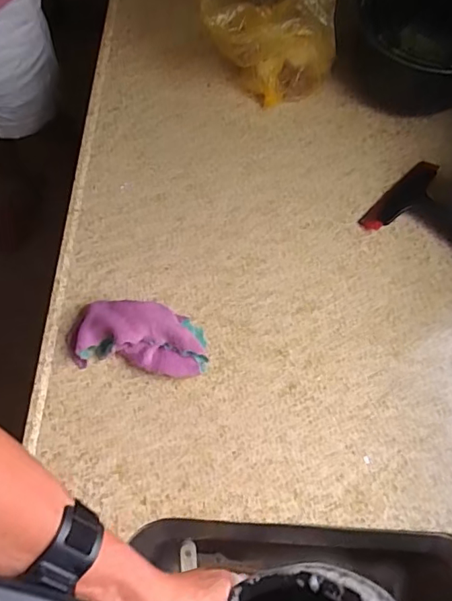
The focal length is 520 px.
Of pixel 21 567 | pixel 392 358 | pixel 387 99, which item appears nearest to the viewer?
pixel 21 567

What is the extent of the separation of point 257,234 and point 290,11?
27.4cm

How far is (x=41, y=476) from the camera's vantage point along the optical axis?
0.378 metres

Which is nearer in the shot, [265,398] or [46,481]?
[46,481]

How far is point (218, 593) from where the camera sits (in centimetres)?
44.2

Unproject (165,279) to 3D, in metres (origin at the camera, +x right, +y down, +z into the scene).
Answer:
(-0.075, -0.026, 0.639)

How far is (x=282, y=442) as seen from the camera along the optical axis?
1.862ft

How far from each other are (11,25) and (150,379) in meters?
0.665

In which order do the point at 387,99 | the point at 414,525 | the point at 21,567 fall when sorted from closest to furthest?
1. the point at 21,567
2. the point at 414,525
3. the point at 387,99

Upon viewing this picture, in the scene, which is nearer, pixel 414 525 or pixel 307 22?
pixel 414 525

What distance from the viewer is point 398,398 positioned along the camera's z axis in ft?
1.929

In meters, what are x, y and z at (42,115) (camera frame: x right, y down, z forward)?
(-0.346, -0.351, 0.961)

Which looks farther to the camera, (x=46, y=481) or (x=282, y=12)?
(x=282, y=12)

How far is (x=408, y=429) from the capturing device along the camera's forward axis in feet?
1.888

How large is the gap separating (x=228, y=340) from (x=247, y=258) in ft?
0.359

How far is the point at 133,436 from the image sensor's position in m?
0.566

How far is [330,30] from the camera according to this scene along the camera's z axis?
662 mm

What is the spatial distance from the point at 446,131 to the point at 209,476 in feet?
1.829

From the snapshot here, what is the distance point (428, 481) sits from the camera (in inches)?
21.86

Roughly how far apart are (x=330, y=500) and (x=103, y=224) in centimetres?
42.5

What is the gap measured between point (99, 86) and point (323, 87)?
1.079ft

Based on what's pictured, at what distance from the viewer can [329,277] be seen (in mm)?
643

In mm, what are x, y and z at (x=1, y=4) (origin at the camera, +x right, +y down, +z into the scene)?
(-372, -492, 836)
